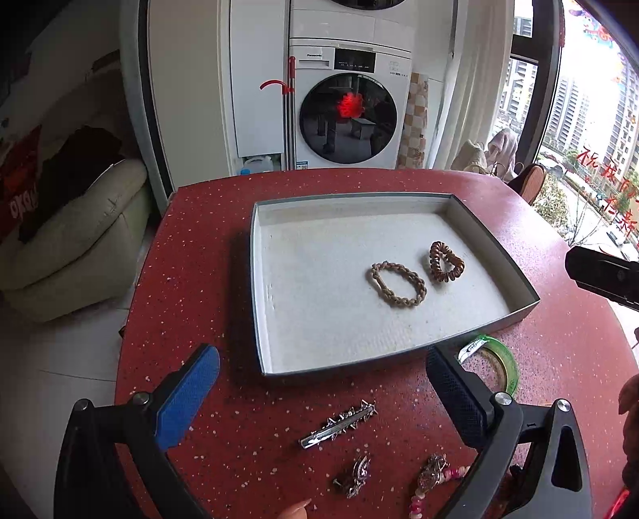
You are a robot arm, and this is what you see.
The camera is separated from the small silver charm near (354, 477) by twelve centimetres.
The camera sees the washing machine near (347, 107) at a depth of one hundred three centimetres.
Between the silver hair clip near (339, 425) and the red speckled table near (190, 272), the lens is nearest to the silver hair clip.
Point (321, 143) is at a depth of one hundred fifteen centimetres.
Comparing point (284, 241) with point (451, 199), the nearer to the camera is point (284, 241).
Looking at point (315, 89) and point (207, 338), the one further back is point (315, 89).
